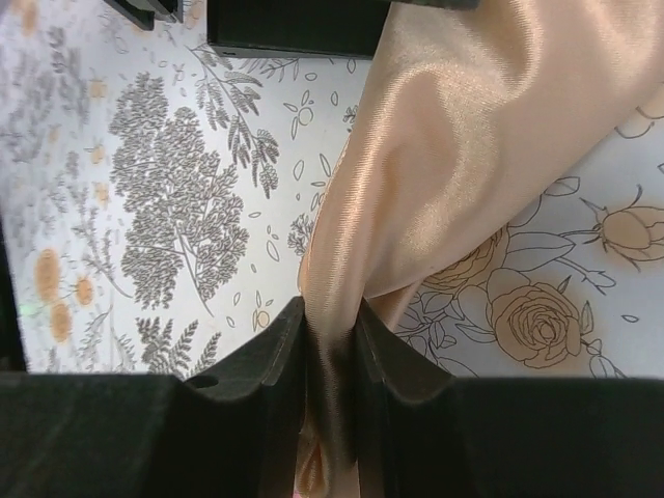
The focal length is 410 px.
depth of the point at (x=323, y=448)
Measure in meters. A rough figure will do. Roughly 0.12 m
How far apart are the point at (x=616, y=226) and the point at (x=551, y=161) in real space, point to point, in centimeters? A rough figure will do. Roughly 3 cm
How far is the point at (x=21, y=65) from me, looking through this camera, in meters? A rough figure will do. Roughly 0.35 m
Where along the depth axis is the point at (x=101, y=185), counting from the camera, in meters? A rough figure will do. Roughly 0.27 m
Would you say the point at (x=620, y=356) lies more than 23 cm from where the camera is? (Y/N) N
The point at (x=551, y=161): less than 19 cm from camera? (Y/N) Y
